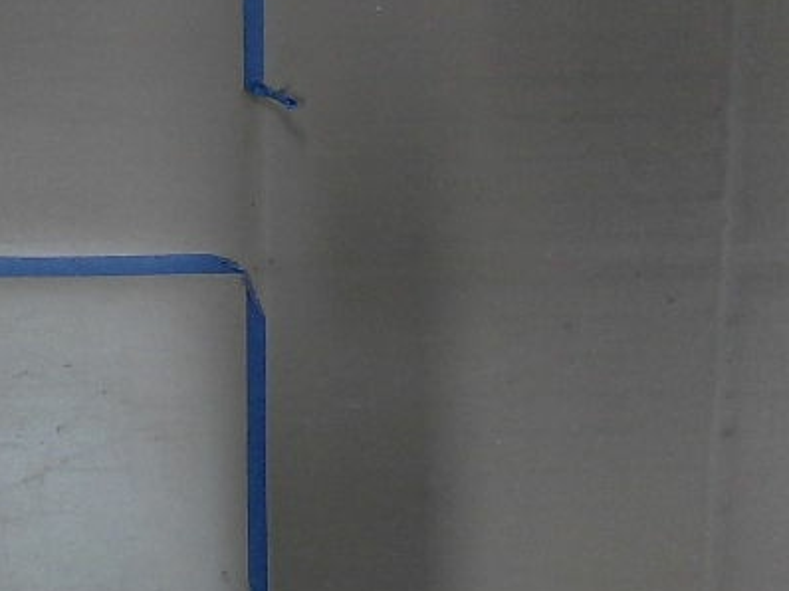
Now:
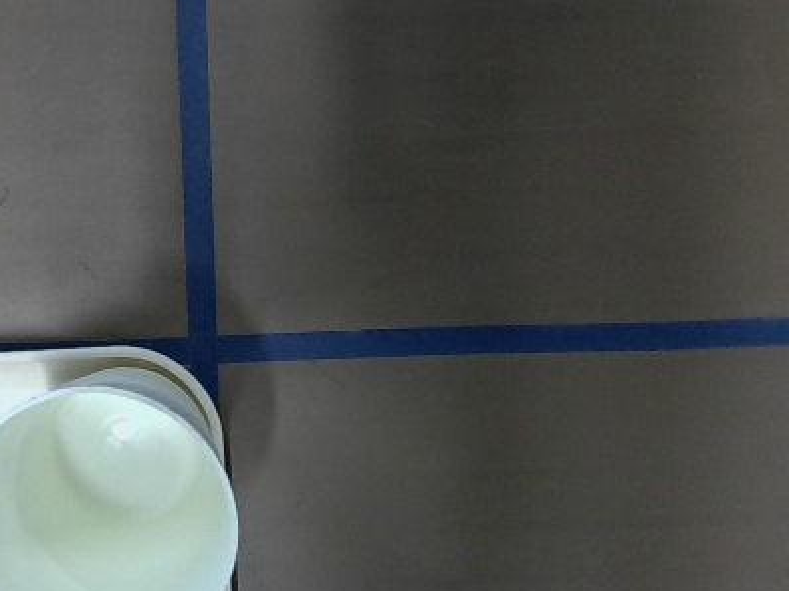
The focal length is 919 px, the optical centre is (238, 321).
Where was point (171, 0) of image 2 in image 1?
out of view
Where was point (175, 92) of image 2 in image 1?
out of view
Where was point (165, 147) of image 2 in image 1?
out of view
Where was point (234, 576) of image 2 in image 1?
out of view
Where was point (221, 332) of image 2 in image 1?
out of view
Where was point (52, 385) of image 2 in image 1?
out of view
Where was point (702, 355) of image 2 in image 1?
[133, 282]
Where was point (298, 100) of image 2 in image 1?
out of view
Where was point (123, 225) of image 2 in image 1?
out of view
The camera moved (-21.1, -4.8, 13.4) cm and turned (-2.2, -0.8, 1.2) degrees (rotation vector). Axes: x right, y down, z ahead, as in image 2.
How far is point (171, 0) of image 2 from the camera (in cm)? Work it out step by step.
In image 1: out of view, so can't triangulate
Estimated depth ≈ 30.8 cm
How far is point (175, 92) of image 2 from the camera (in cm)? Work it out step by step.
In image 1: out of view, so can't triangulate
Estimated depth ≈ 31.2 cm
